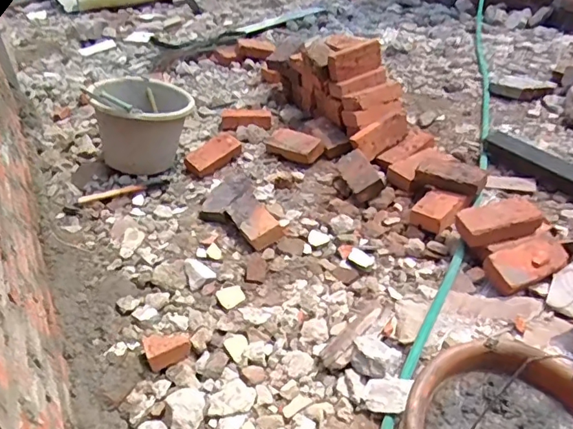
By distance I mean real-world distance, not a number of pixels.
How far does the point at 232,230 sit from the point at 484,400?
2.391 feet

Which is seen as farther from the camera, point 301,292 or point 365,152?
point 365,152

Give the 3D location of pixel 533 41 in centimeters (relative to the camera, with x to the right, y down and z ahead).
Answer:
(106.0, -74.1, 213.8)

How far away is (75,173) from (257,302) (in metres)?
0.794

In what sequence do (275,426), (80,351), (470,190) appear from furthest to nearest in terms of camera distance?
(470,190), (80,351), (275,426)

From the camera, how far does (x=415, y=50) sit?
7.336 feet

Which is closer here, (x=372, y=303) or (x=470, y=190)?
(x=372, y=303)

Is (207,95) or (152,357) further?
(207,95)

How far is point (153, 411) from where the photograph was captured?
82.8cm

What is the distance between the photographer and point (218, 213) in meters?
1.267

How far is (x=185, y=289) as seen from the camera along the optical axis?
1070 mm

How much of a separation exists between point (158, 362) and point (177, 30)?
7.396 feet

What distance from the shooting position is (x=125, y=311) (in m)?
1.024

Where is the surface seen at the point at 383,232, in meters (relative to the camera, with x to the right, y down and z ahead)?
(0.234, 0.043, 1.202)

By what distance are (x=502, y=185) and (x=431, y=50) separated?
116.0 cm

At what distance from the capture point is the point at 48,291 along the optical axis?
993 millimetres

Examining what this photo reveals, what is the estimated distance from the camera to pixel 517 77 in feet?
5.973

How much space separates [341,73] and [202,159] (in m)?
0.491

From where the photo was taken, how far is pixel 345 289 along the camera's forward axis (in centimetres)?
104.5

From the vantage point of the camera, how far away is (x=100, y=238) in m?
1.218

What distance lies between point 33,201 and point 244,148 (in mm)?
614

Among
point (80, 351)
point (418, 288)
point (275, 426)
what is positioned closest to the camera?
point (275, 426)

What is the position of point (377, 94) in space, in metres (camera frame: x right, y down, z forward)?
(0.270, -0.358, 1.484)
